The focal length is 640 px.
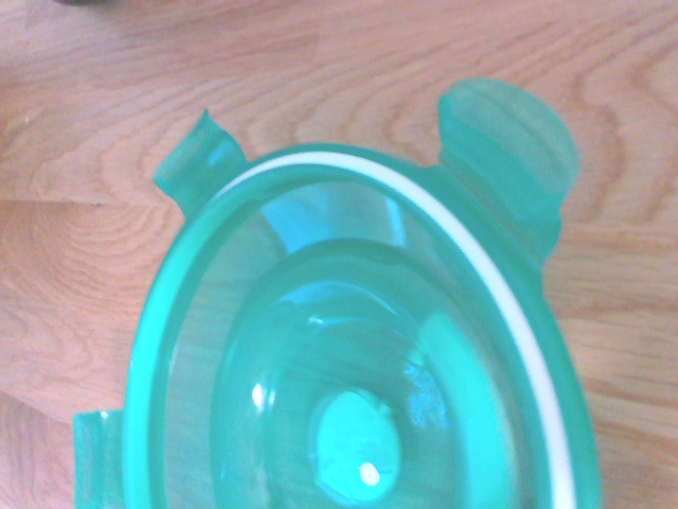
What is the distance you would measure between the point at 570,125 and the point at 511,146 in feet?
0.049

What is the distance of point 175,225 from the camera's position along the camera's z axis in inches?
9.82

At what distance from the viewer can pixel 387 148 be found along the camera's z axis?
18.3 centimetres

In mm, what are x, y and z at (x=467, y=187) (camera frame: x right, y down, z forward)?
(33, -16, 165)

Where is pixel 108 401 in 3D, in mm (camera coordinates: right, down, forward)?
(-96, 63, 269)

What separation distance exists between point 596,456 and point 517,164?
2.70 inches

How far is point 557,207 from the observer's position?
0.490 feet

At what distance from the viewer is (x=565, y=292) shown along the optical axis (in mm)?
147

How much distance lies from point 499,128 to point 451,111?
0.015 meters

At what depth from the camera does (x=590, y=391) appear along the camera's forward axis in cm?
14.2

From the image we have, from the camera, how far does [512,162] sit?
0.518ft

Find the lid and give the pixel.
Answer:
[350, 350]

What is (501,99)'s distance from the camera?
161 millimetres

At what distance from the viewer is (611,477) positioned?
0.453 feet

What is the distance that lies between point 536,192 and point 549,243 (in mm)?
13
